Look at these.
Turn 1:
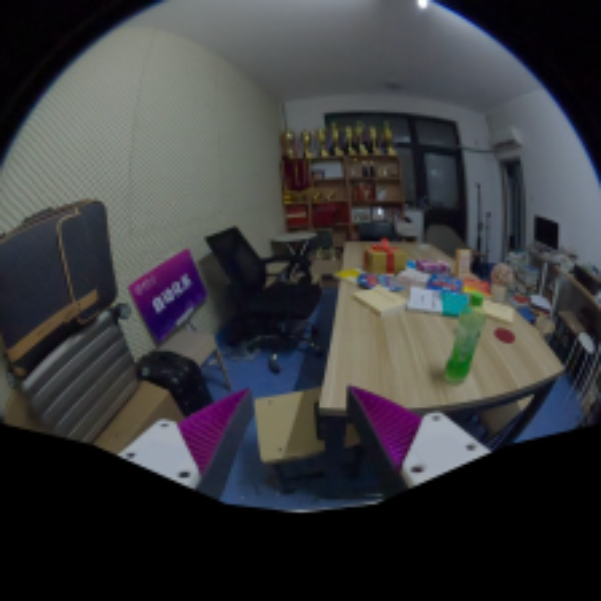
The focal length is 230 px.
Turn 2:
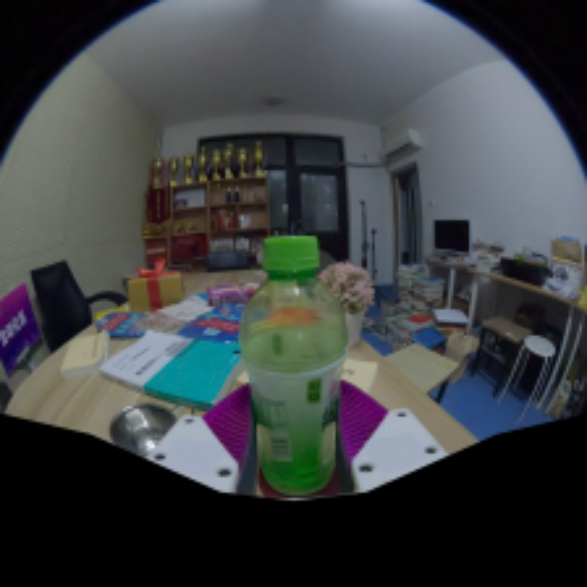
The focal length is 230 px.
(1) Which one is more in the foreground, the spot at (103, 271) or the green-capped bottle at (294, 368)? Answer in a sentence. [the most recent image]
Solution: Weighing the spot at (103, 271) against the green-capped bottle at (294, 368) for camera distance, the nearer is the green-capped bottle at (294, 368).
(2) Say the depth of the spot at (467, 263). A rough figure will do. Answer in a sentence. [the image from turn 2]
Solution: The range from the camera to the spot at (467, 263) is 159 cm.
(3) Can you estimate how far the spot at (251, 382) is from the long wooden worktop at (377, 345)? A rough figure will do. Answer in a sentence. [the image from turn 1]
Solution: The vector from the long wooden worktop at (377, 345) to the spot at (251, 382) has a length of 113 cm.
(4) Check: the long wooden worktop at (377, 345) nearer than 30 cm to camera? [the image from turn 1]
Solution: no
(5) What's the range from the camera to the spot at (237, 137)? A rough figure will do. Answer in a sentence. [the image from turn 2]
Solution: The distance between the camera and the spot at (237, 137) comes out to 271 cm.
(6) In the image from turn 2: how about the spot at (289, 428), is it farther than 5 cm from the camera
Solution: yes
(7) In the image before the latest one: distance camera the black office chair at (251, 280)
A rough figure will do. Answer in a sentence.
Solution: The black office chair at (251, 280) is at a depth of 178 cm.
